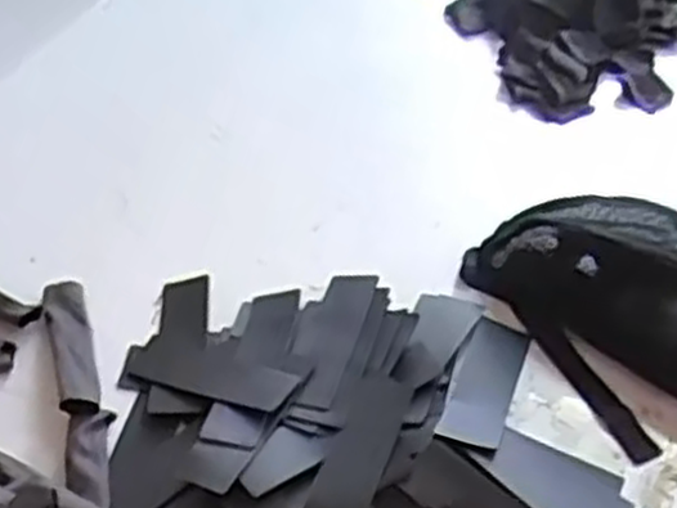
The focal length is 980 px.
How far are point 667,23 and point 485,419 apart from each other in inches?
23.25

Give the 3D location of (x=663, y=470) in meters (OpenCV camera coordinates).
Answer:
(0.251, 0.169, 0.781)

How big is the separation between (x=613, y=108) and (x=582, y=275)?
0.290 meters

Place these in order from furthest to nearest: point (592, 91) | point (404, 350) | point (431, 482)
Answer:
1. point (592, 91)
2. point (404, 350)
3. point (431, 482)

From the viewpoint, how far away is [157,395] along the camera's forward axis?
802mm

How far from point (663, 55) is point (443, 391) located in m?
0.523

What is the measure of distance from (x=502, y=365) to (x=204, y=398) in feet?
0.830

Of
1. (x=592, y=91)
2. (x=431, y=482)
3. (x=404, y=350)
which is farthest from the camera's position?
(x=592, y=91)

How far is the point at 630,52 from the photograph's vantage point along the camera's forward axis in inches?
43.93

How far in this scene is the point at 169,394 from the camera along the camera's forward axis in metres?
0.803

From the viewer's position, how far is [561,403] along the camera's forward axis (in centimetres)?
82.3

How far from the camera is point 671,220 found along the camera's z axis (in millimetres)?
871

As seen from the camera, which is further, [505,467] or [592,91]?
[592,91]

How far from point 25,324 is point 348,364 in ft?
0.951

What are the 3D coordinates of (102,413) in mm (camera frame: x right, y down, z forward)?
(-192, 130, 780)

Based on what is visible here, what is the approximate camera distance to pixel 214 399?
2.556 feet

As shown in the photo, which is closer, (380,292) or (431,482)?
(431,482)

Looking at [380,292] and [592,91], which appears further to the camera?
[592,91]

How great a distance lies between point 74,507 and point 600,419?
42.7 centimetres

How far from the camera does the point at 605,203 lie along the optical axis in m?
0.904

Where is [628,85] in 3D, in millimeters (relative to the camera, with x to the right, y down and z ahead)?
(302, -173, 1099)

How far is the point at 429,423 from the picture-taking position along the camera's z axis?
0.770m

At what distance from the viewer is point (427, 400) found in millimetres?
790
